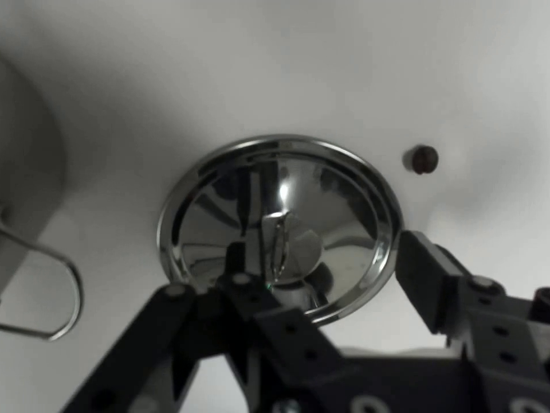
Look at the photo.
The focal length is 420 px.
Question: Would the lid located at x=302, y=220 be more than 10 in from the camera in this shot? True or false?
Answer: False

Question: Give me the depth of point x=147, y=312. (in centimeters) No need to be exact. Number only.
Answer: 10

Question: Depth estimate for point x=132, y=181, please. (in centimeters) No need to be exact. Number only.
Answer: 16

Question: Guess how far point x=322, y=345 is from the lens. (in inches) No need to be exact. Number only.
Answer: 4

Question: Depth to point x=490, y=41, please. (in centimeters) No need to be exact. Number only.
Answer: 15

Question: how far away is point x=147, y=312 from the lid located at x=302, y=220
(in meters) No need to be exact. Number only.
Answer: 0.08

